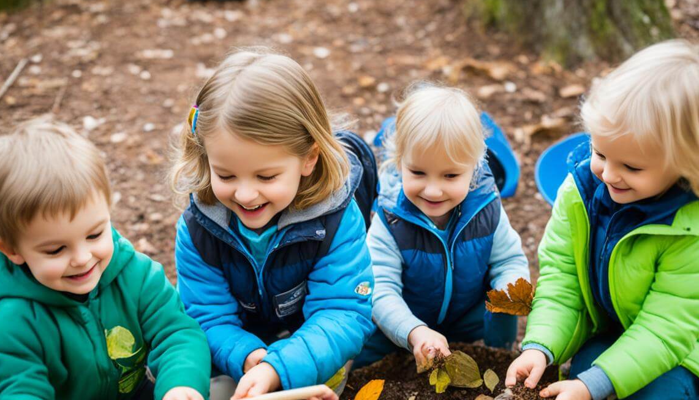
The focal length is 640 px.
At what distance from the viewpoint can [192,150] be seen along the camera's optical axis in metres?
2.08

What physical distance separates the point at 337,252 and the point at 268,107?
56 cm

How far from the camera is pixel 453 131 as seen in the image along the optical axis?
2.14 metres

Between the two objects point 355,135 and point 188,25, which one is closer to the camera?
point 355,135

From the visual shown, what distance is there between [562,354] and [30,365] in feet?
5.50

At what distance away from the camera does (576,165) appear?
2.18 meters

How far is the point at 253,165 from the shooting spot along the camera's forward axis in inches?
73.7

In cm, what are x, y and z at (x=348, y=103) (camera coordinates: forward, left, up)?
(424, 0, 63)

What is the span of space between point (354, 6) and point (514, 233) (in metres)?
3.59

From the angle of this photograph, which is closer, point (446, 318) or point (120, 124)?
point (446, 318)

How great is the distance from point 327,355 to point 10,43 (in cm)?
420

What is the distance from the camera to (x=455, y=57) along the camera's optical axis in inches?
181

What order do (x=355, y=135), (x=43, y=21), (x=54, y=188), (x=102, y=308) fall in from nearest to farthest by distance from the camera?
(x=54, y=188), (x=102, y=308), (x=355, y=135), (x=43, y=21)

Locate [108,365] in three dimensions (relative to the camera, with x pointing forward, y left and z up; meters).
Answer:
(1.88, 0.72, -0.49)

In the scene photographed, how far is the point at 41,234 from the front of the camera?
5.15 ft

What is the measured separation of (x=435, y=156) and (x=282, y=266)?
0.64 m

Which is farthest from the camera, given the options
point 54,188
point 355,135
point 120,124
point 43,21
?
point 43,21

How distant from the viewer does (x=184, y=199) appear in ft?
7.36

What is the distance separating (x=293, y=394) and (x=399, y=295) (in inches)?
35.5

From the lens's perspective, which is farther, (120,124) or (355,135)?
(120,124)

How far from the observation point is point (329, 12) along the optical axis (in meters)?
5.46

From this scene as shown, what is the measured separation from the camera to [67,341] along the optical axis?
5.81 ft

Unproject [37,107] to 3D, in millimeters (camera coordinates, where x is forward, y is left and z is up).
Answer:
(4167, 2042, 606)
